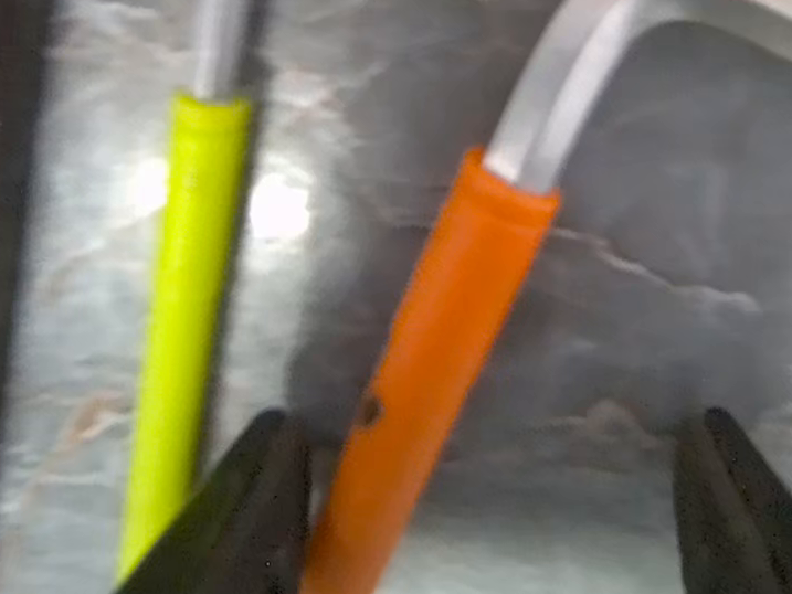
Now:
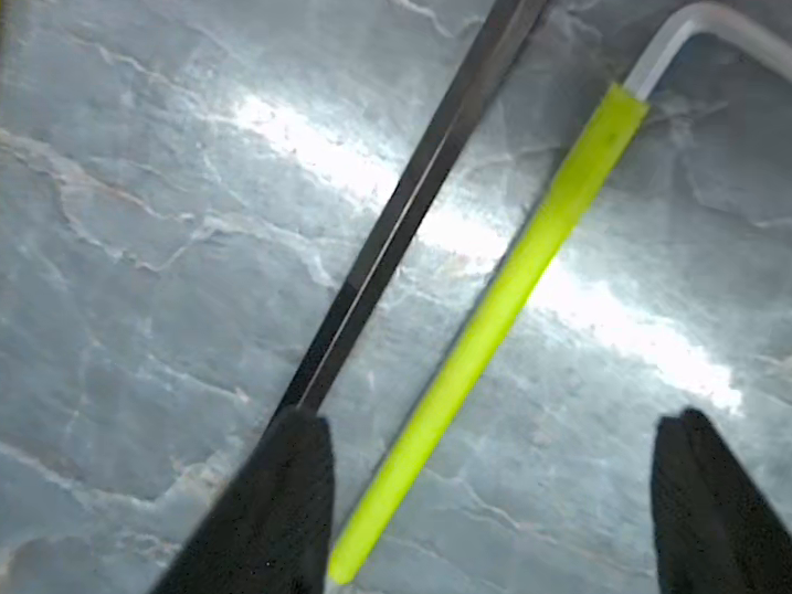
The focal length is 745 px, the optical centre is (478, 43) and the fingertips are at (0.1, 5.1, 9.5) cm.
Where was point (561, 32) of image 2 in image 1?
[102, 31]
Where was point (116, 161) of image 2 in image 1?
out of view
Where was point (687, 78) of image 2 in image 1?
[311, 44]
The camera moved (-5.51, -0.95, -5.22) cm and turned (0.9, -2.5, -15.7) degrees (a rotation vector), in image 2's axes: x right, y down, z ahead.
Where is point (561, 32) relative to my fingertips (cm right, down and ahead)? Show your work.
In image 1: (102, 31)
Lens distortion: small
Without the rotation = (102, 31) rotated by (-0.9, 2.5, 15.7) degrees = (157, -52)
Shift in x = 157 - 561 = -404 px
Pixels from centre = 157 - 478 = -321 px
Depth = (focal length * move right - pixels from centre * move ahead) / shift = (745 * (-5.51) - (-321) * (-5.22)) / (-404) = (-4104.95 - 1675.62) / (-404) = -5780.57 / (-404) = 14.3 cm
Right of the camera = (x - centre x) * depth / focal length = (561 - 478) * 14.3 / 745 = 1.6 cm
Down from the camera = (y - centre y) * depth / focal length = (32 - 43) * 14.3 / 745 = -0.2 cm
Offset = (right, down, depth) - fingertips = (1.6, -0.2, 14.3) - (0.1, 5.1, 9.5) = (1.5, -5.3, 4.8) cm
Between the fingers? no
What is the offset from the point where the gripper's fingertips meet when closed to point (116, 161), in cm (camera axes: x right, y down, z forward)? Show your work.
In image 1: out of view, so can't triangulate
Depth by eye ≈ 16.0 cm
Right of the camera = (x - centre x) * depth / focal length = (116 - 478) * 16.0 / 745 = -7.8 cm
Down from the camera = (y - centre y) * depth / focal length = (161 - 43) * 16.0 / 745 = 2.5 cm
Offset = (right, down, depth) - fingertips = (-7.8, 2.5, 16.0) - (0.1, 5.1, 9.5) = (-7.9, -2.6, 6.5) cm
Between the fingers? no
